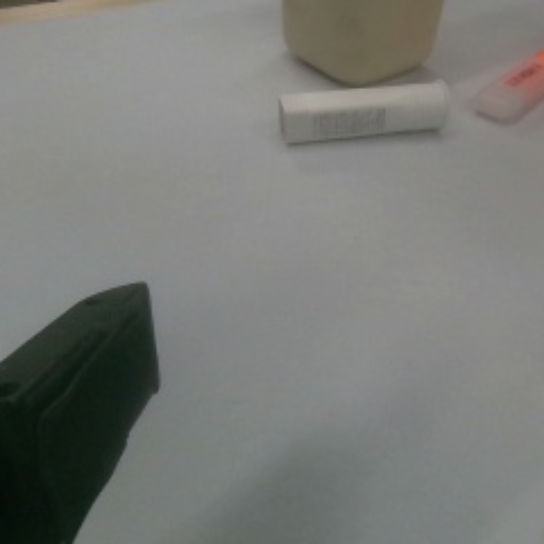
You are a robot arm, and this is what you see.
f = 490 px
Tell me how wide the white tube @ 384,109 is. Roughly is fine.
2cm
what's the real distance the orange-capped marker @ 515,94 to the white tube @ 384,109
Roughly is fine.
9cm
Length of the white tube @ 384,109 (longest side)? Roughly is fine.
9cm
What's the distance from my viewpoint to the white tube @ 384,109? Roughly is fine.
25cm
